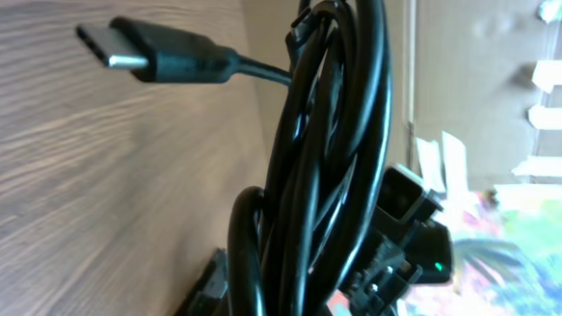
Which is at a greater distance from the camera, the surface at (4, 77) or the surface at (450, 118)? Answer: The surface at (450, 118)
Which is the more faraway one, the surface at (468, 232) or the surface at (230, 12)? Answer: The surface at (468, 232)
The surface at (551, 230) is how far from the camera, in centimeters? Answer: Approximately 91.2 cm
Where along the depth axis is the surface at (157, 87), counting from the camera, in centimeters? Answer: Approximately 50.9 cm
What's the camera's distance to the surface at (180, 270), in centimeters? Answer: Approximately 55.5 cm
